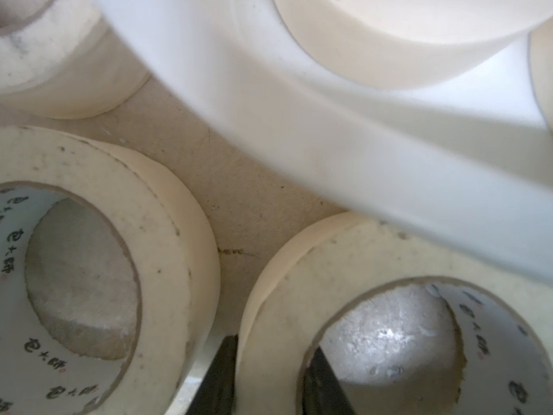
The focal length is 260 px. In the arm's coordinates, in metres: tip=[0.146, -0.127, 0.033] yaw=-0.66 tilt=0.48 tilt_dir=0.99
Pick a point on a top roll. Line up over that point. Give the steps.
Top roll: at (396, 28)
Going straight down, the gripper lands at: (271, 351)
Gap right in the image ≈ 0.039 m
Gap up in the image ≈ 0.098 m
Image right, in the arm's axes = (cos(yaw), sin(yaw)) = (cos(-0.66), sin(-0.66)) = (0.790, -0.613)
Image up, in the arm's axes = (-sin(yaw), cos(yaw)) = (0.613, 0.790)
Move = gap right × image right + gap up × image up = 0.039 × (0.790, -0.613) + 0.098 × (0.613, 0.790) = (0.091, 0.054) m
New position = tip + move = (0.146, -0.127) + (0.091, 0.054) = (0.237, -0.073) m
Length of the move = √(0.091² + 0.054²) = 0.106 m
Lined up before the move (within 0.02 m)? 0.106 ≥ 0.02, so no
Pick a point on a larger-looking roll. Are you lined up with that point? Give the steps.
Larger-looking roll: at (52, 66)
Going straight down, the gripper lands at: (271, 351)
Gap right in the image ≈ -0.073 m
Gap up in the image ≈ 0.094 m
Image right, in the arm's axes = (cos(yaw), sin(yaw)) = (cos(-0.66), sin(-0.66)) = (0.790, -0.613)
Image up, in the arm's axes = (-sin(yaw), cos(yaw)) = (0.613, 0.790)
Move = gap right × image right + gap up × image up = -0.073 × (0.790, -0.613) + 0.094 × (0.613, 0.790) = (0.000, 0.119) m
New position = tip + move = (0.146, -0.127) + (0.000, 0.119) = (0.146, -0.008) m
Length of the move = √(0.000² + 0.119²) = 0.119 m
Lined up (within 0.02 m)? 0.119 ≥ 0.02, so no
